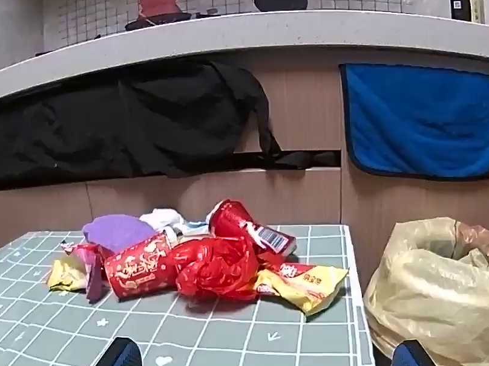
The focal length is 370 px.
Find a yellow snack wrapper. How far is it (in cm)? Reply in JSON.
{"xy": [304, 285], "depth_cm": 39.9}
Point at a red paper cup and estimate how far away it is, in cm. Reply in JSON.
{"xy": [138, 273], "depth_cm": 40.7}
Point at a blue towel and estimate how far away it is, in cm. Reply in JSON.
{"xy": [443, 122], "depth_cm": 49.8}
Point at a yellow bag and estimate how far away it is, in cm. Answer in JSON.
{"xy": [459, 298], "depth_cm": 37.7}
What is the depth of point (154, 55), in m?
0.49
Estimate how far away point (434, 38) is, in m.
0.44
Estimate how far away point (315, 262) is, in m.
0.49
